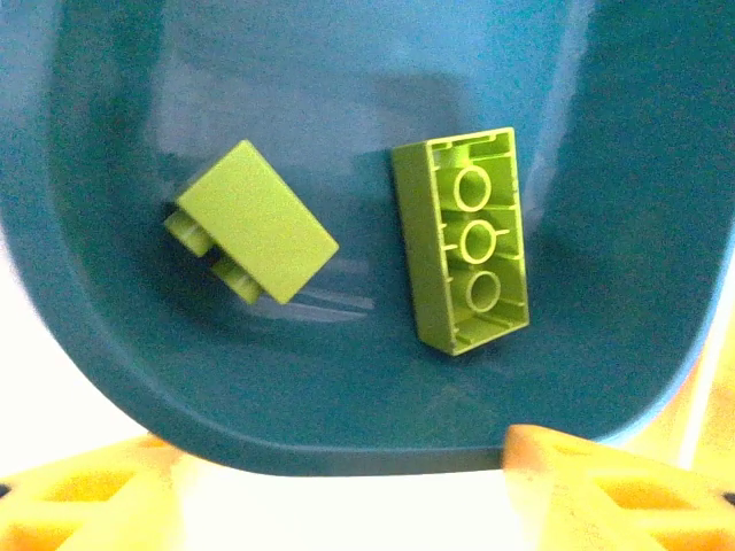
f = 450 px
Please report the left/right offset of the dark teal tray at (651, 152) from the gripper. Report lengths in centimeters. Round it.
9 right

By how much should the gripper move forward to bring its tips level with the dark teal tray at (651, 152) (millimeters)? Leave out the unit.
77

